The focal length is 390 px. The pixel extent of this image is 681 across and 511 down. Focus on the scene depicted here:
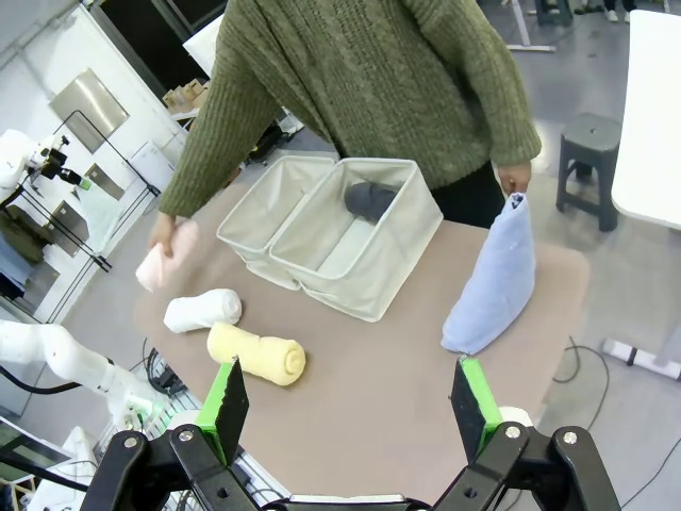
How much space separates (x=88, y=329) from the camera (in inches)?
125.09

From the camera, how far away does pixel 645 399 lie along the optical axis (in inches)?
40.59

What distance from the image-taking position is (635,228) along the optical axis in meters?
1.432

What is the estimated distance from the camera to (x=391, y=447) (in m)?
0.551

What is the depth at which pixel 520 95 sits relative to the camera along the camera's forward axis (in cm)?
56.7

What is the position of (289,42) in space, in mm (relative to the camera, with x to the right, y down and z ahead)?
(-105, -416, 640)

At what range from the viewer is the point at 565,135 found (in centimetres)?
142.9

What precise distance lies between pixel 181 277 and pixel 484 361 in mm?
930

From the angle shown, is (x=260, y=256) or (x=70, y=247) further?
(x=70, y=247)

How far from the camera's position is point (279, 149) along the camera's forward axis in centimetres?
343.7

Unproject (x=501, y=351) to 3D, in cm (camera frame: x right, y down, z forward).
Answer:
(24.4, 13.8, 56.3)

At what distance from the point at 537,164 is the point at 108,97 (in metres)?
4.384

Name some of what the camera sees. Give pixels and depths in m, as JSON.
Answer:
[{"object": "black stool", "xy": [592, 139], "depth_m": 1.342}]

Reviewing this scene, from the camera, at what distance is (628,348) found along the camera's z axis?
114.7 cm

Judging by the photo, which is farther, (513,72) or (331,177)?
(331,177)

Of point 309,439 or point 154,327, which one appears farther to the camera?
point 154,327

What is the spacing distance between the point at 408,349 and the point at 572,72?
277.1 cm

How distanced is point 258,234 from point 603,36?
3385 mm
